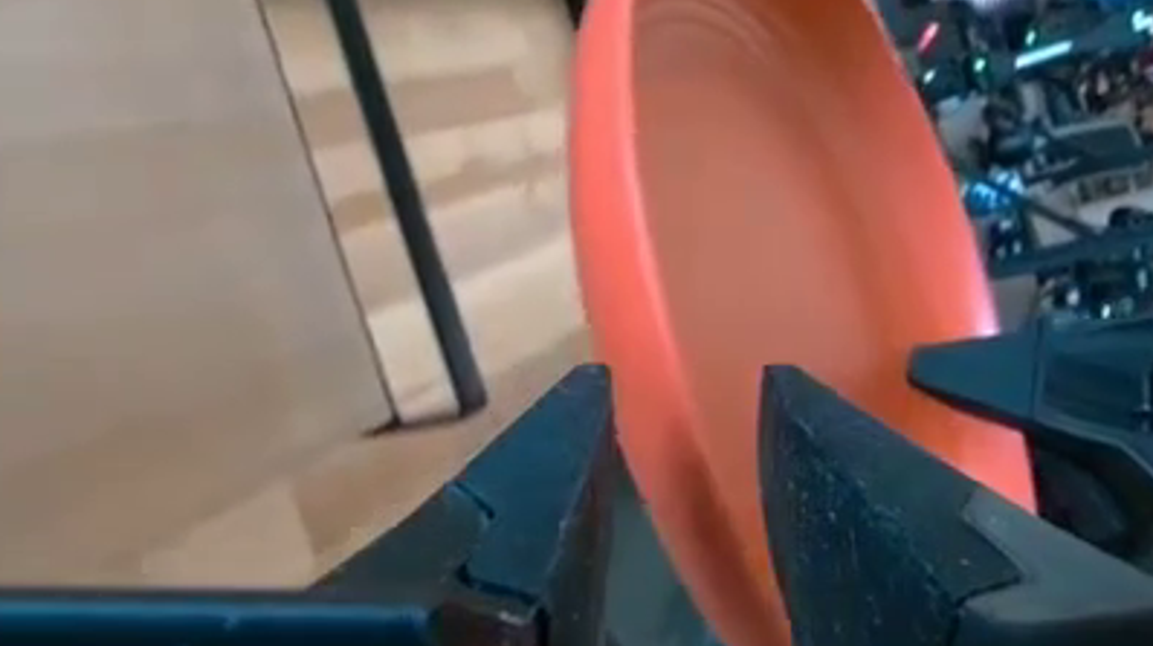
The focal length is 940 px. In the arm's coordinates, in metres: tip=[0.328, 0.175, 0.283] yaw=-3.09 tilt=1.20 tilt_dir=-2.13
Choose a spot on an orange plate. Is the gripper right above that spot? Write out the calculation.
Orange plate: at (774, 247)
Going straight down, the gripper lands at: (36, 557)
Error right in the image ≈ 0.101 m
Error up in the image ≈ 0.080 m
Image right, in the arm's axes = (cos(yaw), sin(yaw)) = (cos(-3.09), sin(-3.09)) = (-0.999, -0.052)
Image up, in the arm's axes = (-sin(yaw), cos(yaw)) = (0.052, -0.999)
Move = error right * image right + error up * image up = 0.101 * (-0.999, -0.052) + 0.080 * (0.052, -0.999) = (-0.097, -0.085) m
Target = tip + move = (0.328, 0.175) + (-0.097, -0.085) = (0.231, 0.090) m
Length of the move = sqrt((-0.097)^2 + (-0.085)^2) = 0.129 m
Lined up (within 0.02 m)? 0.129 >= 0.02, so no
